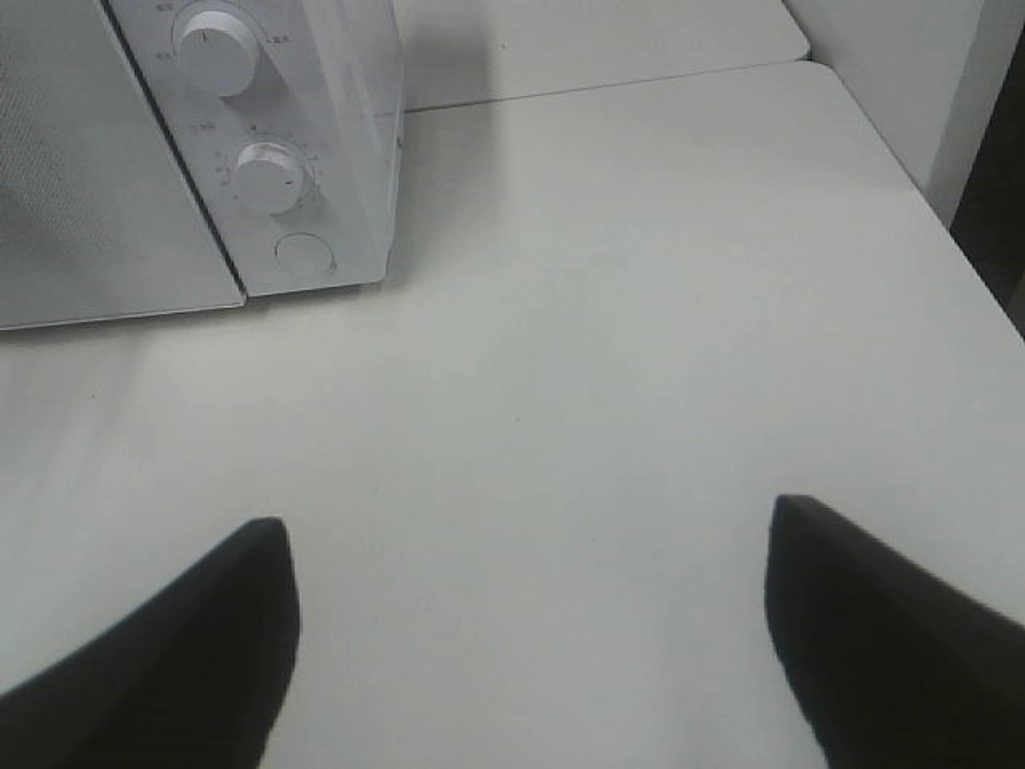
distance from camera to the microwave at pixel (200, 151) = 43.9 centimeters
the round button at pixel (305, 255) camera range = 49.1 centimeters
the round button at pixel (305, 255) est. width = 3.4 centimeters
